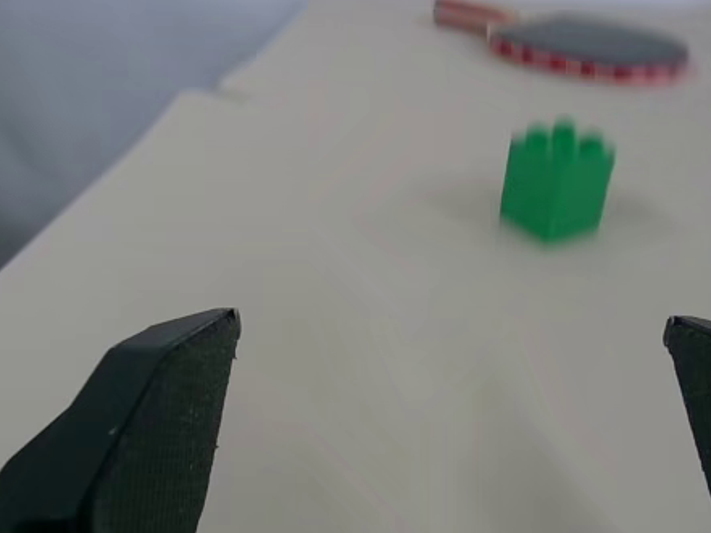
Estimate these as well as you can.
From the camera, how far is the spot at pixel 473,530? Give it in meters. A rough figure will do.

0.13 m

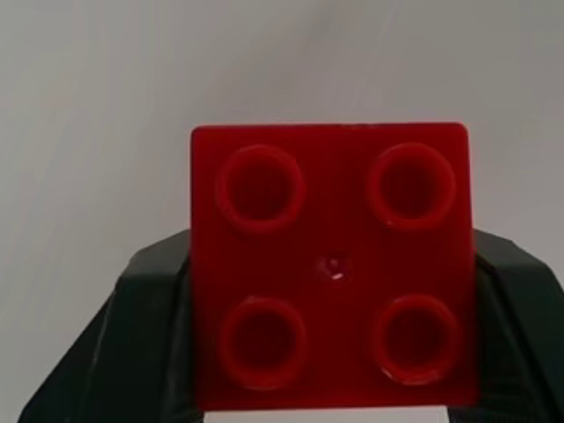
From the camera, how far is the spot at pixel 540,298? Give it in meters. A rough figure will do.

0.07 m

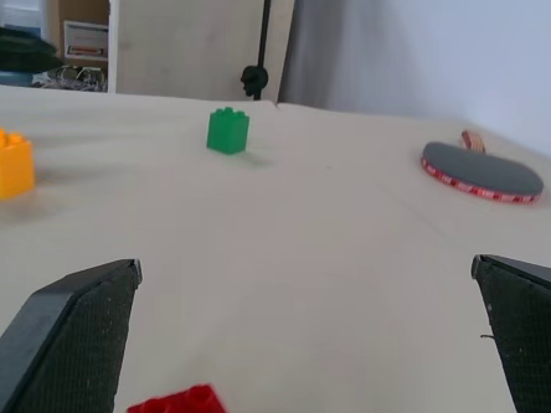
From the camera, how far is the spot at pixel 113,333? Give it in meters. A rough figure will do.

0.09 m

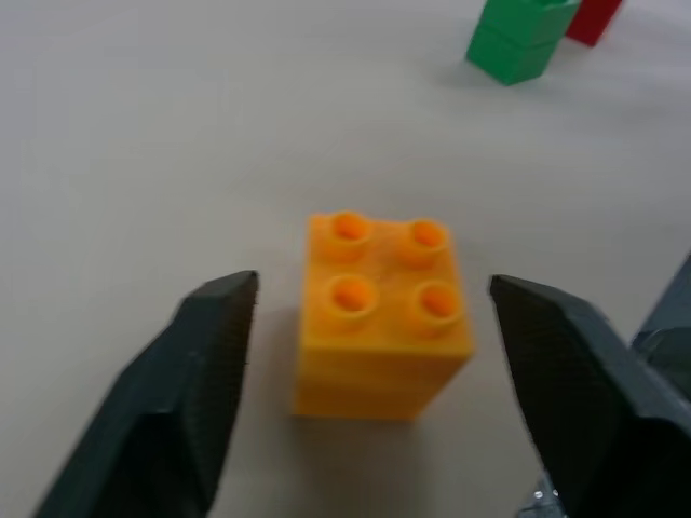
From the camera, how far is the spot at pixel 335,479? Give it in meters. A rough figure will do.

0.09 m

